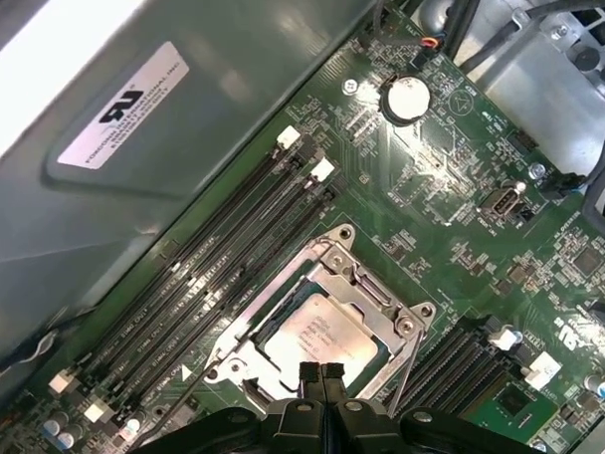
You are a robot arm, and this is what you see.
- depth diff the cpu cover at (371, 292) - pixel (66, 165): 0.113 meters
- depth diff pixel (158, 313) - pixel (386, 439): 0.094 meters
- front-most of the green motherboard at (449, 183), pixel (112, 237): pixel (112, 237)
